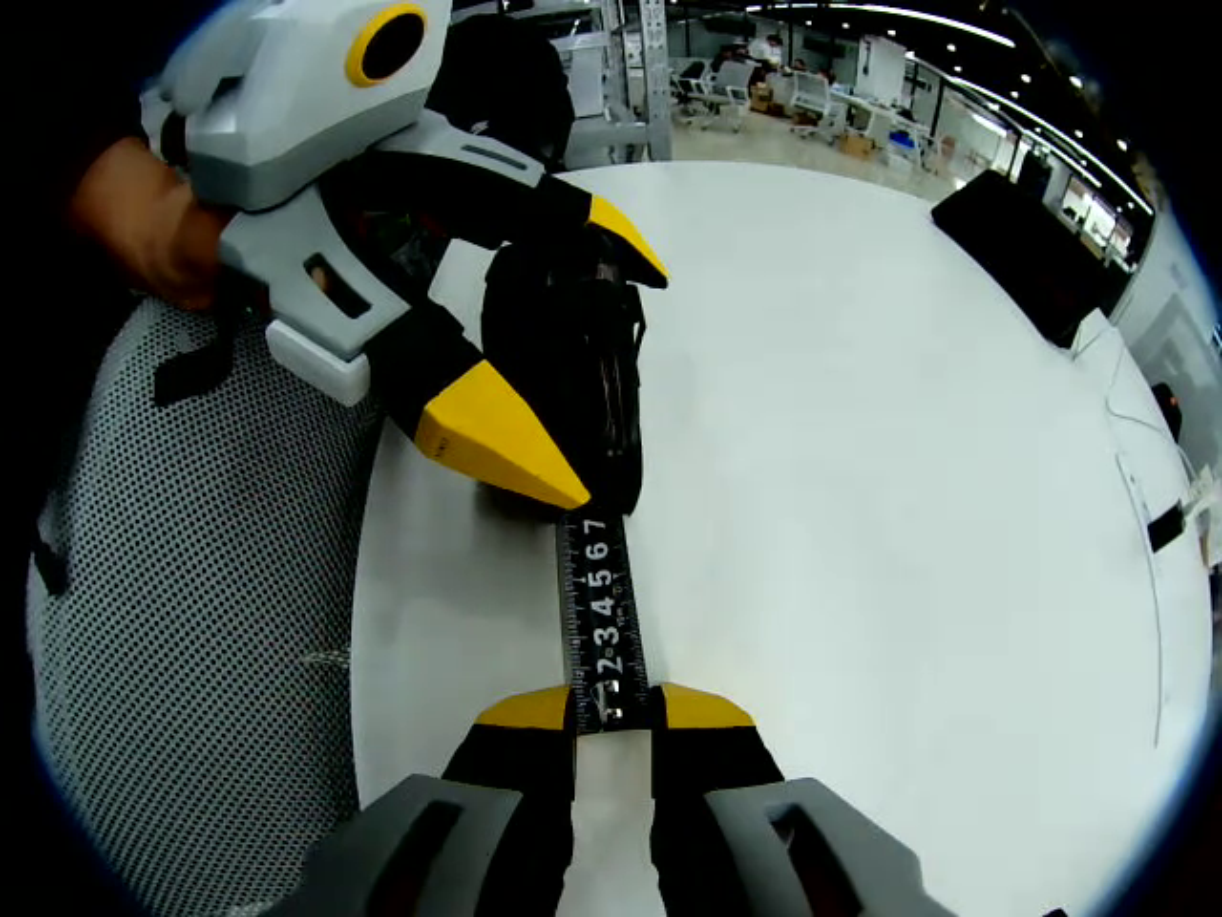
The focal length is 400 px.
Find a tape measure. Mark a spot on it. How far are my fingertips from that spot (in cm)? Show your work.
Where the fingertips would meet: pixel (626, 668), depth ≈ 12.5 cm
Tape measure: pixel (604, 654), depth ≈ 11.2 cm
Ahead = object depth − fingertip depth = 11.2 − 12.5 = -1.3 cm
Right of the fingertips ≈ -0.7 cm
Down from the fingertips ≈ -1.2 cm
Total distance = √(ahead² + right² + down²) = √((-1.3)² + (-0.7)² + (-1.2)²) = 1.9 cm
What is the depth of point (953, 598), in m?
0.125
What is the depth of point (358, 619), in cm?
14.3
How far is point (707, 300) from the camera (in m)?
0.211
